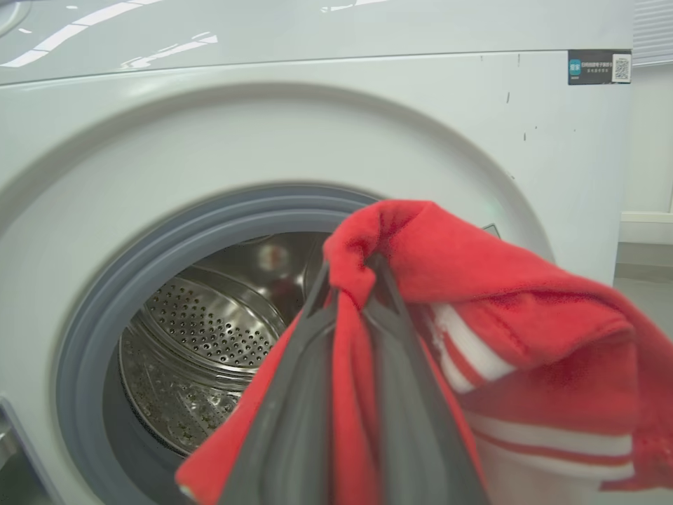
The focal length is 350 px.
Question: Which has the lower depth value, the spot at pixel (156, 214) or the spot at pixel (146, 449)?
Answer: spot at pixel (156, 214)

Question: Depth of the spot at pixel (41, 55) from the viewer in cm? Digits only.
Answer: 17

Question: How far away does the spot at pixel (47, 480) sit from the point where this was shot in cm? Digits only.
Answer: 26

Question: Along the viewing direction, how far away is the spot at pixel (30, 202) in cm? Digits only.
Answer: 20

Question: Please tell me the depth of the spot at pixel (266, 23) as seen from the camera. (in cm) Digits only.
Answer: 18

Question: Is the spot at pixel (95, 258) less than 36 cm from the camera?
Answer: yep

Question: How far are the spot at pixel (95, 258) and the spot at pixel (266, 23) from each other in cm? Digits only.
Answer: 17

